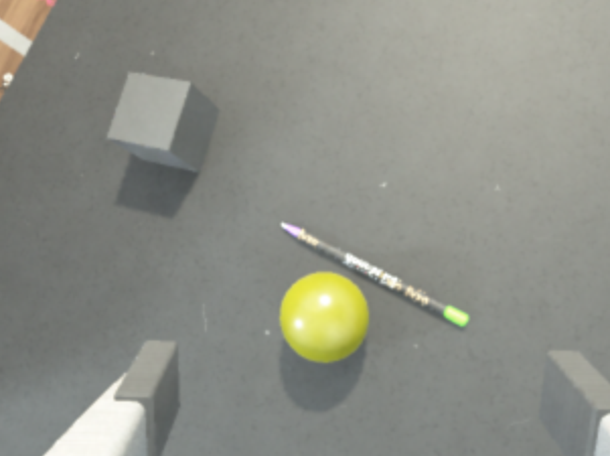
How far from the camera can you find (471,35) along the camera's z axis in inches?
16.03

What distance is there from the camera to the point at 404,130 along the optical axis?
406 mm

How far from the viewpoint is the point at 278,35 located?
448mm

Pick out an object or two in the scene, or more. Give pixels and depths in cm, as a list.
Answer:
- pen (379, 276): 38.4 cm
- ball (325, 317): 33.9 cm
- cube (165, 120): 39.8 cm

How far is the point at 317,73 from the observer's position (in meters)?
0.433

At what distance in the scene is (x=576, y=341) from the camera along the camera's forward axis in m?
0.352

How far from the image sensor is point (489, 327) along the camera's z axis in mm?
367

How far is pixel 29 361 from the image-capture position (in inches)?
17.70

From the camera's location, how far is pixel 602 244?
0.359m
